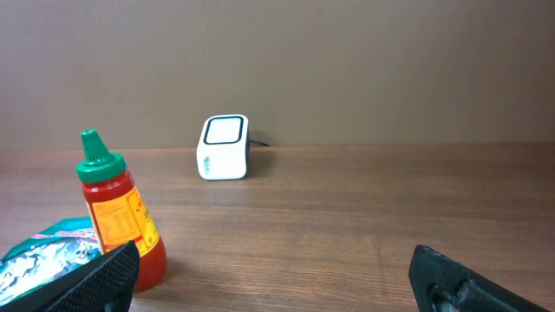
1. the sauce bottle less than 9.9 centimetres from the end effector fingertips
Reply YES or NO.
NO.
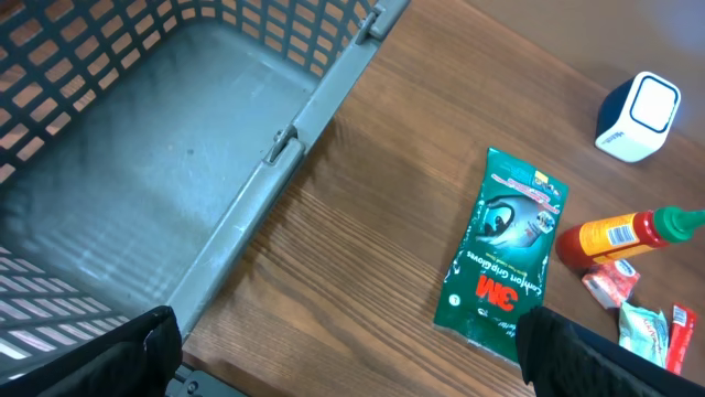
2. the green pouch less than 20 centimetres from the end effector fingertips
Reply YES or NO.
NO.
